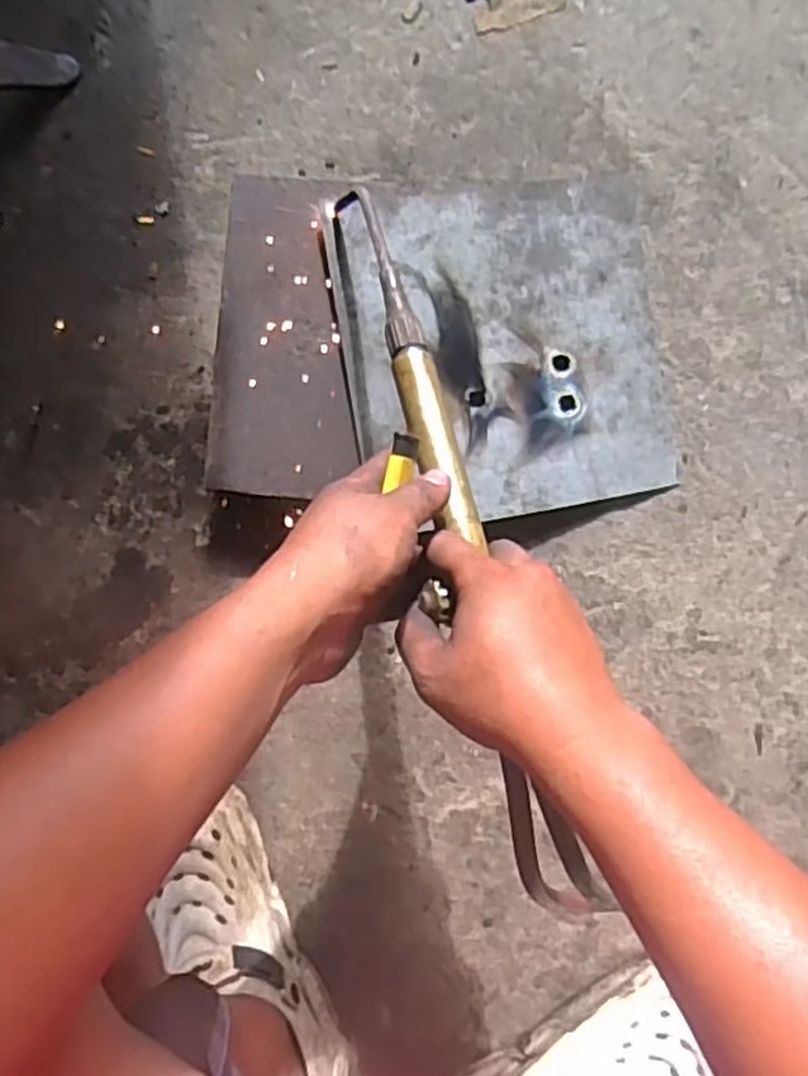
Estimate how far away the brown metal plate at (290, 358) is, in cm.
64.5
